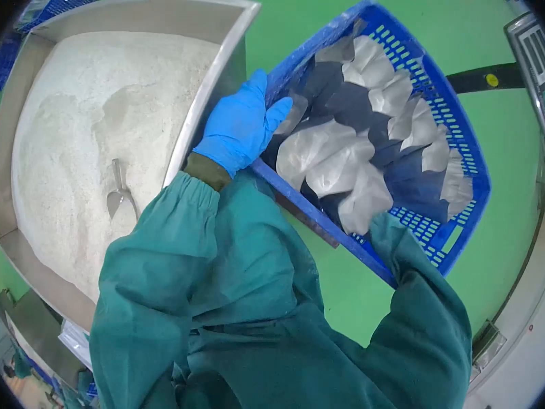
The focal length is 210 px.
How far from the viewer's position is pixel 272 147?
35.4 centimetres

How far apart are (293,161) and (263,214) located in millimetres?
241

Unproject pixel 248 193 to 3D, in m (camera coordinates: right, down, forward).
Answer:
(-0.033, -0.015, 0.282)

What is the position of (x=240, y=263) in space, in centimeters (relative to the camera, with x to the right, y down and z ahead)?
(-4.4, 8.0, 27.8)

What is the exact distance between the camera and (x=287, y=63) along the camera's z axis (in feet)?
0.807

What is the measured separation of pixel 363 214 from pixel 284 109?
31.5 centimetres

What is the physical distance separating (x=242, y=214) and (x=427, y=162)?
1.883 feet

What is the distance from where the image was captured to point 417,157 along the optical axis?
39.7 centimetres

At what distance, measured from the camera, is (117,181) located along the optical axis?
0.399 m

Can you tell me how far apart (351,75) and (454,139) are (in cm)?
32.9

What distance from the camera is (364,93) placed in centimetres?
33.5

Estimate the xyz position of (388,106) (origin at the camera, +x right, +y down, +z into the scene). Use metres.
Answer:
(0.315, -0.272, 0.465)

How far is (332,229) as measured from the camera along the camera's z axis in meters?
0.308

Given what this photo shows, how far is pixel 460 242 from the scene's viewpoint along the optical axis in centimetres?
38.6

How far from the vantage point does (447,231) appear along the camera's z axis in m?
0.441

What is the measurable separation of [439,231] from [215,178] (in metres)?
0.604

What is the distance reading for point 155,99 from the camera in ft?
1.062
